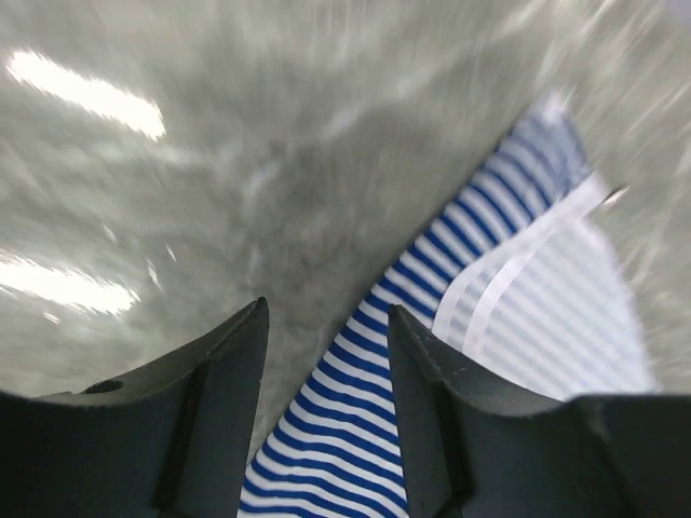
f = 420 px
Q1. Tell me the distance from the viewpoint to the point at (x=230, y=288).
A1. 17.8 centimeters.

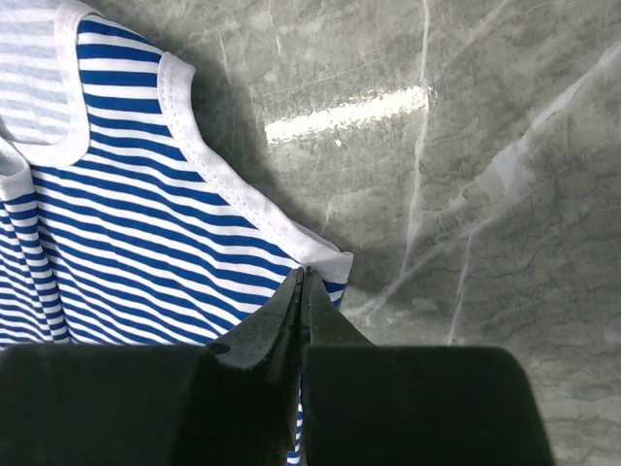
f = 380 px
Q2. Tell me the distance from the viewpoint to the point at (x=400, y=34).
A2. 11.4 centimeters.

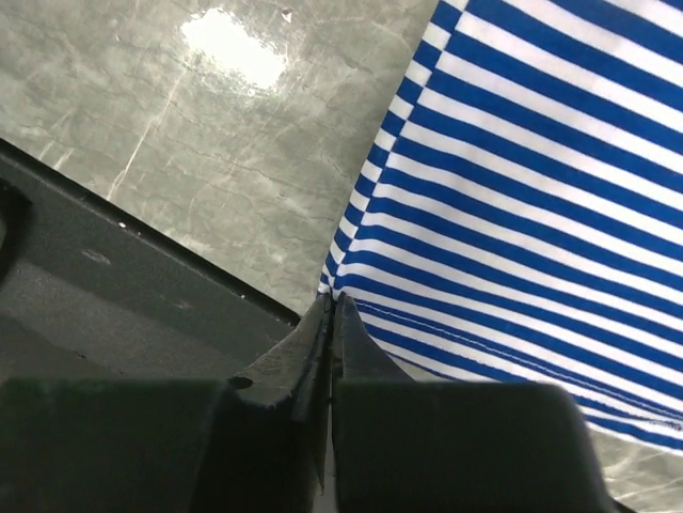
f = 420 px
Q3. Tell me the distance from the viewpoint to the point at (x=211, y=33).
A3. 11.2 centimeters.

